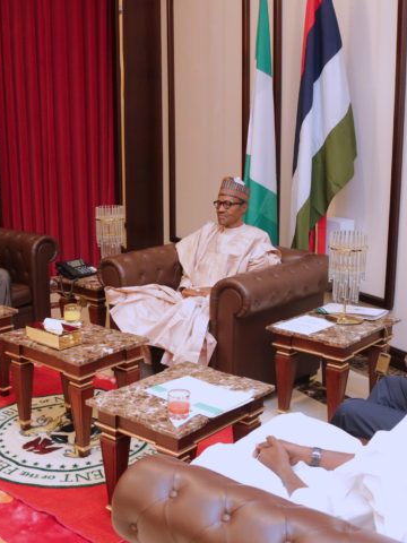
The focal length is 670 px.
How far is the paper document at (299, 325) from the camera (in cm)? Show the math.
Opposite edges: (273, 325), (333, 324)
Physical span across the view ≈ 33.1 cm
Span in the image = √((333 - 273)² + (325 - 324)²) = 60 px
Distance from the camera = focal length · physical span / span in the image = 670 · 33.1 / 60 = 369.6 cm
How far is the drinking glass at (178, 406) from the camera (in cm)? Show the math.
Opposite edges: (178, 388), (178, 420)
Physical span across the view ≈ 11.6 cm
Span in the image = 420 - 388 = 32 px
Distance from the camera = focal length · physical span / span in the image = 670 · 11.6 / 32 = 242.9 cm
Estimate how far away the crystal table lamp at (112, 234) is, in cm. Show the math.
Opposite edges: (109, 205), (111, 256)
Physical span across the view ≈ 37.4 cm
Span in the image = √((111 - 109)² + (256 - 205)²) = 51 px
Distance from the camera = focal length · physical span / span in the image = 670 · 37.4 / 51 = 491.3 cm
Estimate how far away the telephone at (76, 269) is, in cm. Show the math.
Opposite edges: (57, 272), (96, 267)
Physical span across the view ≈ 28.0 cm
Span in the image = √((96 - 57)² + (272 - 267)²) = 39 px
Distance from the camera = focal length · physical span / span in the image = 670 · 28.0 / 39 = 481.0 cm
